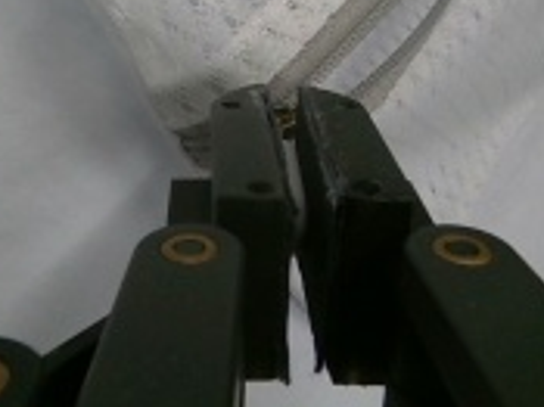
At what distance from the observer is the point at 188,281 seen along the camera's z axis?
0.228 ft

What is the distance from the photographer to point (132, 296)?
0.217 feet

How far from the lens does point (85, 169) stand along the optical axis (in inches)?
4.90

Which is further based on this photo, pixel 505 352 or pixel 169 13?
pixel 169 13

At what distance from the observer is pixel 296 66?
0.148m

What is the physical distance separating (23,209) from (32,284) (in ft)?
0.043

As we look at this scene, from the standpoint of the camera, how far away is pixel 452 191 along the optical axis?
191 mm

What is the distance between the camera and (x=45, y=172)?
0.120m

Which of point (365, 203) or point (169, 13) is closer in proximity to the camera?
point (365, 203)

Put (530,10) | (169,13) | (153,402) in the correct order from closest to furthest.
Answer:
(153,402), (169,13), (530,10)

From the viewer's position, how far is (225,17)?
133 mm

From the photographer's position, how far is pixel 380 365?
85mm

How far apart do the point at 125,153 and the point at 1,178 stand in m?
0.024

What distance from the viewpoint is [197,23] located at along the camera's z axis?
0.126m

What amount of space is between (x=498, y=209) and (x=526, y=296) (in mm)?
154

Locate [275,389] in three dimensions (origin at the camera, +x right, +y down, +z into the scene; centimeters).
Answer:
(0.0, 4.1, 15.6)

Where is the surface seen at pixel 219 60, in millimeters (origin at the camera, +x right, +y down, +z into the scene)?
(-10, -28, 128)

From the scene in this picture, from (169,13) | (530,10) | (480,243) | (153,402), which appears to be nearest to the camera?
(153,402)

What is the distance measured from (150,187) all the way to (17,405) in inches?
2.89

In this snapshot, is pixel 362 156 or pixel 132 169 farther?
pixel 132 169

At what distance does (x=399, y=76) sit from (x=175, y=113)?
71mm

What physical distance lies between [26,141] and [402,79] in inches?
3.76

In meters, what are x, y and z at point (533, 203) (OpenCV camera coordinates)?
(0.083, -0.001, 0.226)
